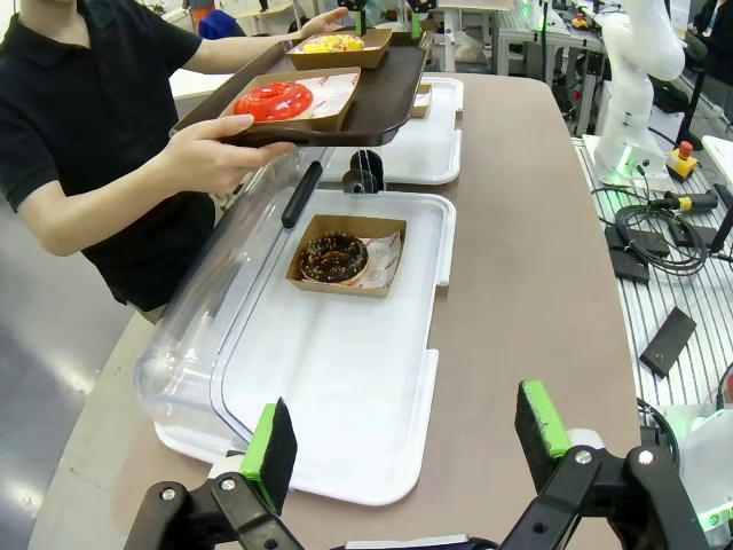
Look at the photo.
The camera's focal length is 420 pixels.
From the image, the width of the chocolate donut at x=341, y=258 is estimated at 91 mm.
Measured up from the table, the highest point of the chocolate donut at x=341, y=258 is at 28 mm.
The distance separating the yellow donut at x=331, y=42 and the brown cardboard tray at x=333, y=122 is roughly 239 mm.
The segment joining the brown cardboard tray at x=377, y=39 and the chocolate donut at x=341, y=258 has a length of 357 mm.
